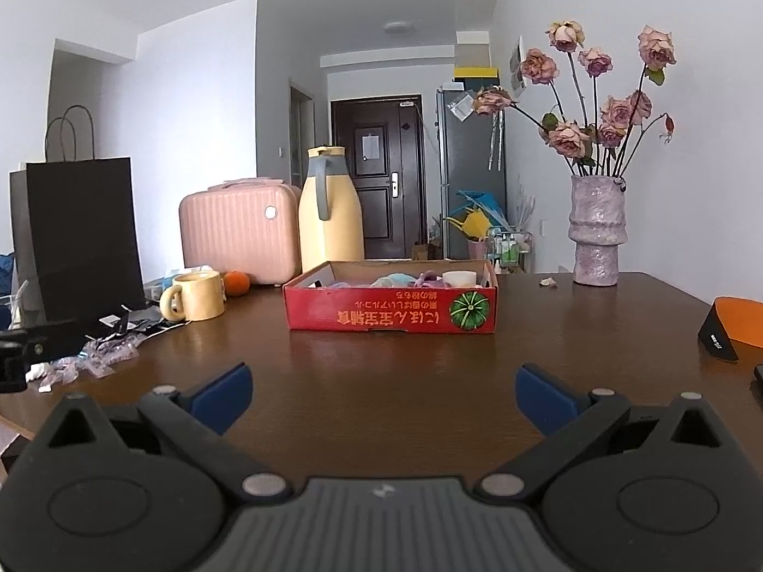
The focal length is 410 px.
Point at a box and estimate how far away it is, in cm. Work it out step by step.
Pixel: (443, 311)
Opposite edges: (284, 297), (496, 297)
Apparent size = 496 − 284 = 212 px
Physical size ≈ 32.2 cm
Depth = focal length × physical size / apparent size = 410 × 32.2 / 212 = 62.3 cm
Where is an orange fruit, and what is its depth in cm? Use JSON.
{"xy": [237, 281], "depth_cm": 85.2}
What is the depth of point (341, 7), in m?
3.216
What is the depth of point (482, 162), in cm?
329.6
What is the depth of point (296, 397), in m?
0.422
